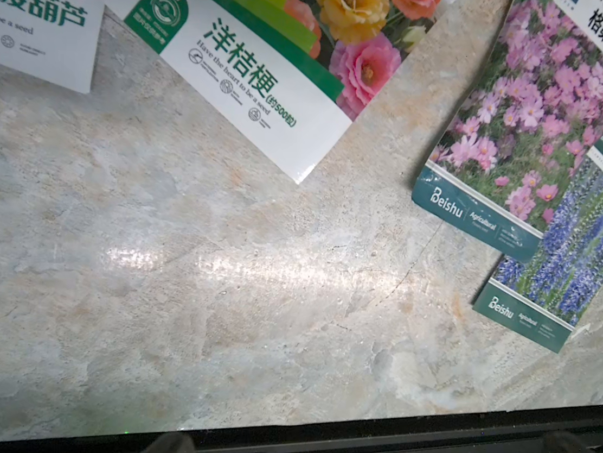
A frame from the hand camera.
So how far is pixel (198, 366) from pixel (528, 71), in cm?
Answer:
25.8
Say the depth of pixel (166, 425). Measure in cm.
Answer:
24.6
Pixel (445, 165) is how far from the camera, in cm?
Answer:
20.8
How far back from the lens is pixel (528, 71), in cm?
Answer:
19.9
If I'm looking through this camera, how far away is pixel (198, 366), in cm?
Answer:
23.5
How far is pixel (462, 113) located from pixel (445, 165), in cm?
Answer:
2.9
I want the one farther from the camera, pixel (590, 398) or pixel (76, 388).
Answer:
pixel (590, 398)
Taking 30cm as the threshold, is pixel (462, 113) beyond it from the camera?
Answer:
Nope
